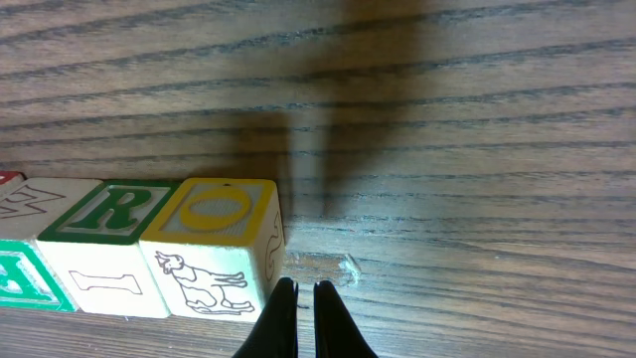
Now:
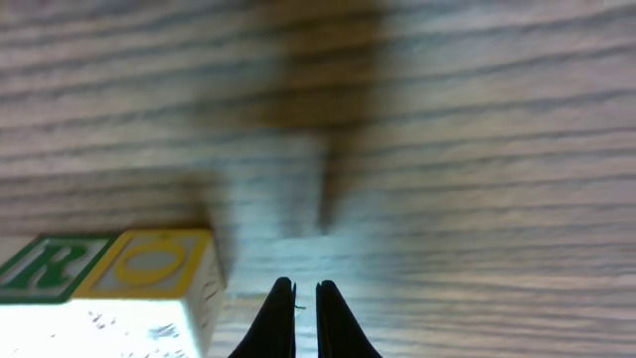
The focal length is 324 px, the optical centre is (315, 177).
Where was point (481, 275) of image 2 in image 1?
[573, 249]
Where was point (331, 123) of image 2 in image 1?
[424, 60]
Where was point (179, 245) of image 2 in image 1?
[246, 193]
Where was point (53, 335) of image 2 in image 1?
[124, 274]
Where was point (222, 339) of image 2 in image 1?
hidden
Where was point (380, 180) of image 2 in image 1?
[471, 130]
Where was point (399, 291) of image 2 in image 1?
[475, 261]
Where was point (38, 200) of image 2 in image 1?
[108, 142]
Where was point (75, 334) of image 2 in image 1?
[145, 275]
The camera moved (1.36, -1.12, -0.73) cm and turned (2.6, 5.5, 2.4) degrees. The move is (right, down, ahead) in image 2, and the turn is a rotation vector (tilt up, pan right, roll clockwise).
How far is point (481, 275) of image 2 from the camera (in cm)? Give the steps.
In image 1: (573, 249)
Lens distortion: small
Corrected for the turn = (573, 249) rotated by (-2.6, -5.5, -2.4) degrees = (531, 249)
Disparity in x = 531 − 481 = 50 px
Pixels from centre = 531 − 315 = 216 px
Depth = (focal length × move right − pixels from centre × move ahead) ÷ disparity = (324 × 1.36 − 216 × (-0.73)) ÷ 50 = (440.64 − (-157.68)) ÷ 50 = 598.32 ÷ 50 = 12.0 cm
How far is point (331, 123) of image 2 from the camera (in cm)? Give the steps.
In image 1: (424, 60)
Lens distortion: small
Corrected for the turn = (424, 60) rotated by (-2.6, -5.5, -2.4) degrees = (385, 76)
Disparity in x = 385 − 331 = 54 px
Pixels from centre = 385 − 315 = 70 px
Depth = (focal length × move right − pixels from centre × move ahead) ÷ disparity = (324 × 1.36 − 70 × (-0.73)) ÷ 54 = (440.64 − (-51.1)) ÷ 54 = 491.74 ÷ 54 = 9.1 cm
